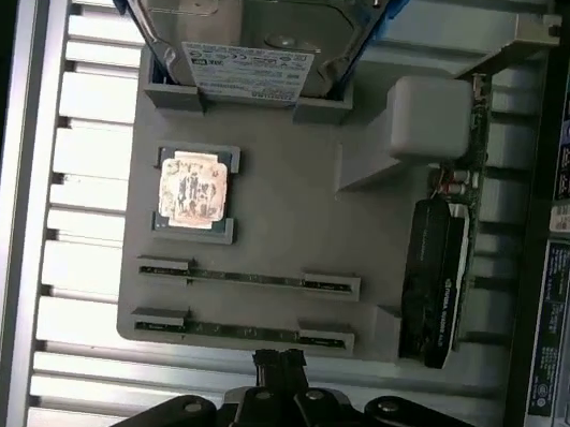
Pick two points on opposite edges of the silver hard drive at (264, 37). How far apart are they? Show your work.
Physical size ≈ 10.2 cm
Edge pixels: (144, 37), (369, 37)
Size in the image = 369 − 144 = 225 px
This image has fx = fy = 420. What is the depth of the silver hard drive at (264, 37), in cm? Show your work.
Distance = focal length × physical size ÷ size in the image = 420 × 10.2 ÷ 225 = 19.0 cm
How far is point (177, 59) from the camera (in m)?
0.216
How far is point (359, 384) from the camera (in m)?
0.298
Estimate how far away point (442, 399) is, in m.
0.300
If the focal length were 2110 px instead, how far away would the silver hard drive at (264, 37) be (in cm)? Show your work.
Distance = focal length × physical size ÷ size in the image = 2110 × 10.2 ÷ 225 = 95.7 cm
